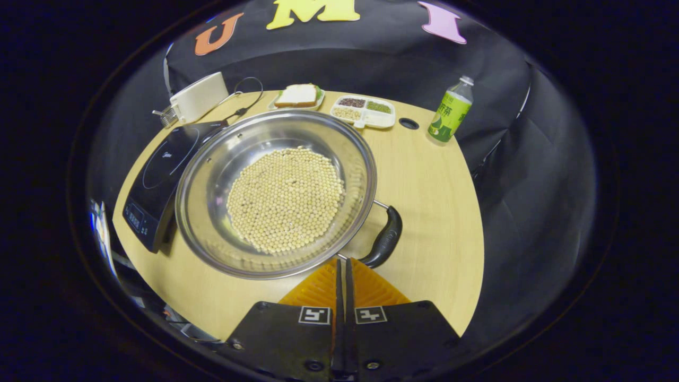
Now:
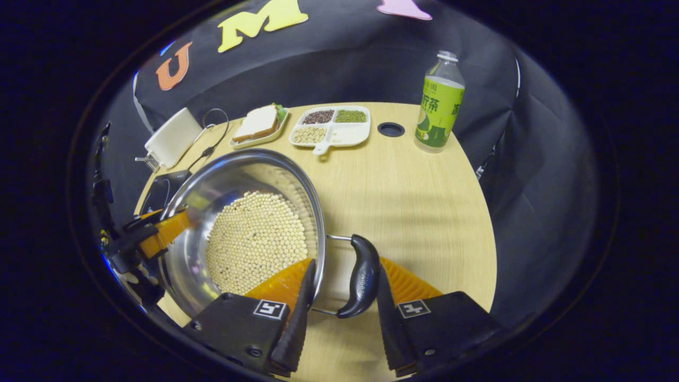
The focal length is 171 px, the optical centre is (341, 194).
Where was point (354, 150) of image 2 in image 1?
[381, 131]
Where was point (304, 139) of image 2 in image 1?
[343, 115]
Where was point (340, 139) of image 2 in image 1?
[372, 121]
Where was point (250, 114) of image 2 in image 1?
[289, 88]
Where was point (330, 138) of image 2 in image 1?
[364, 119]
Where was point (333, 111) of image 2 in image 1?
[364, 101]
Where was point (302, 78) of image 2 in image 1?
[338, 68]
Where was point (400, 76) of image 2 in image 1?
[420, 84]
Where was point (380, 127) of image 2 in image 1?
[400, 120]
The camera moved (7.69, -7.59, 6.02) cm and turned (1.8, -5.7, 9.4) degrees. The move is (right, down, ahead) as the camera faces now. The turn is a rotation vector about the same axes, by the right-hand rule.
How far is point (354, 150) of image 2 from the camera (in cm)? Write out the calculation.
Match in image 1: (381, 131)
Lens distortion: too large to triangulate
Depth by eye ≈ 28.6 cm
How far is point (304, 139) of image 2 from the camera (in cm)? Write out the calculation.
Match in image 1: (343, 115)
Lens distortion: too large to triangulate
Depth by eye ≈ 30.0 cm
